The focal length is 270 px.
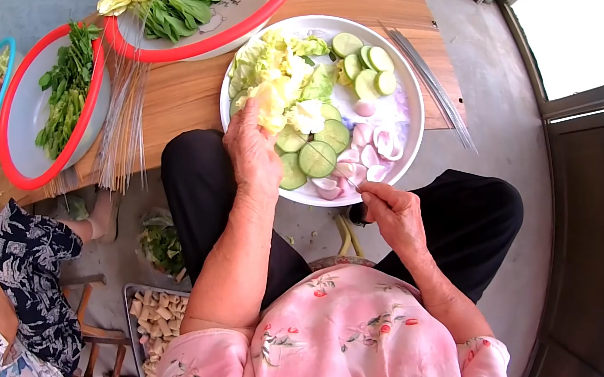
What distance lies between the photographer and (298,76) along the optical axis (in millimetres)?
440

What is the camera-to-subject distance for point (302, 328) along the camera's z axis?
264 millimetres

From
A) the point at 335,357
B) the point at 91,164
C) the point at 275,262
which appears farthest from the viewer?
the point at 91,164

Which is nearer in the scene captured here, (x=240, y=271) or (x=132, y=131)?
(x=240, y=271)

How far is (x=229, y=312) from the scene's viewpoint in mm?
275

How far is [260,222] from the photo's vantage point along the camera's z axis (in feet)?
1.018

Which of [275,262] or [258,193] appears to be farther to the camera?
[275,262]

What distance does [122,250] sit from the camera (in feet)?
2.427

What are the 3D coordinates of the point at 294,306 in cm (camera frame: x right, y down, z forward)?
(-0.7, 14.0, 29.6)

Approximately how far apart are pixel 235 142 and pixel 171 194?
0.106m

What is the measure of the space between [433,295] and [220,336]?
0.272m

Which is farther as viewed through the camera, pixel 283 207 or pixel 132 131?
pixel 283 207

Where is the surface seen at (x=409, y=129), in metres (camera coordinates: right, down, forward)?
(0.199, -0.111, 0.458)

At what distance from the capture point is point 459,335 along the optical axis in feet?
0.918

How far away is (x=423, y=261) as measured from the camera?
31.4 cm

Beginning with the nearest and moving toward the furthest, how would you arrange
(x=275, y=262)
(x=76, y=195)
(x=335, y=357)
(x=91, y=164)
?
(x=335, y=357) < (x=275, y=262) < (x=91, y=164) < (x=76, y=195)

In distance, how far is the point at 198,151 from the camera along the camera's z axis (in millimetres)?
322

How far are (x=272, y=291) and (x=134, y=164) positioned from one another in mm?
362

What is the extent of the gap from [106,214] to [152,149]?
0.448 meters

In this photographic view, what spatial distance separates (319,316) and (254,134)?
0.228m

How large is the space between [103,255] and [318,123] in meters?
0.866

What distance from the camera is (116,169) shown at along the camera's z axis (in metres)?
0.448

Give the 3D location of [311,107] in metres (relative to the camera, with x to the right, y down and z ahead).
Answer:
(0.017, -0.134, 0.430)
